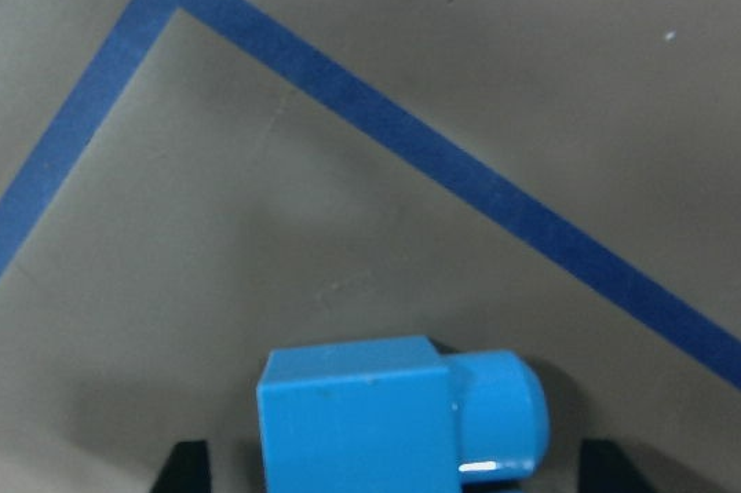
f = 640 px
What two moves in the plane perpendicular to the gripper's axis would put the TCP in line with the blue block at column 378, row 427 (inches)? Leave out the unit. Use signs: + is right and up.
(-0.3, 0.9)
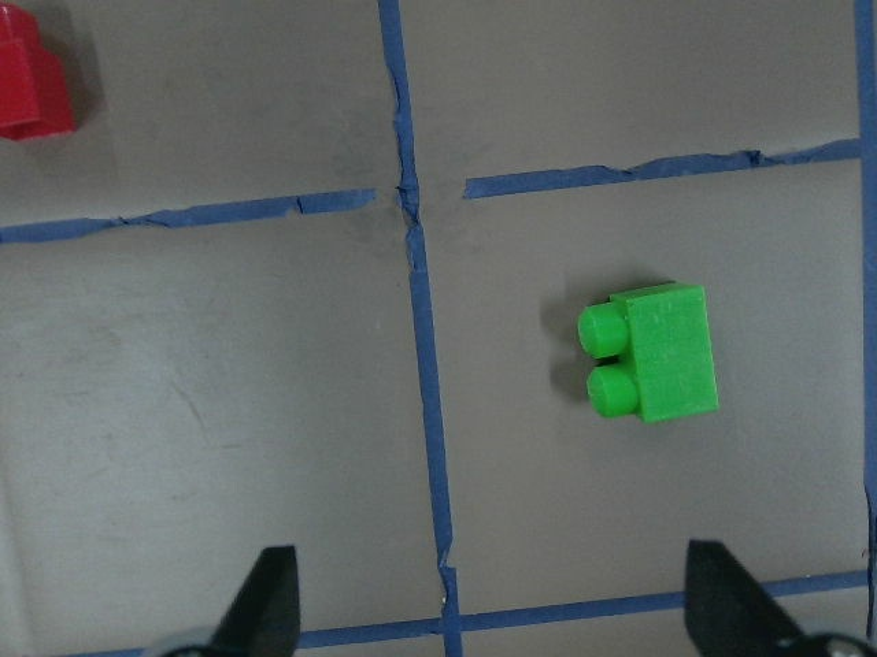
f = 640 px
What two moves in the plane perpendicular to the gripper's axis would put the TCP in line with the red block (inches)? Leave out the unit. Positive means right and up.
(-7.8, 5.8)
